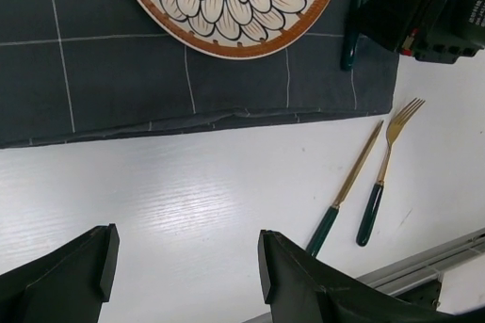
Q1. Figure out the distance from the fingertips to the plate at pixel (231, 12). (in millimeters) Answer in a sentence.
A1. The straight-line distance between the gripper tips and the plate at pixel (231, 12) is 223 mm.

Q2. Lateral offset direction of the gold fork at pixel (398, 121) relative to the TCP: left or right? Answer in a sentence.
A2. For alignment with the gold fork at pixel (398, 121), the direction of travel is right.

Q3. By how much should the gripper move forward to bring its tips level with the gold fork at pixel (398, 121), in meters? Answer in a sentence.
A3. In the gripper's forward direction, the gap from the tips to the gold fork at pixel (398, 121) measures 0.270 m.

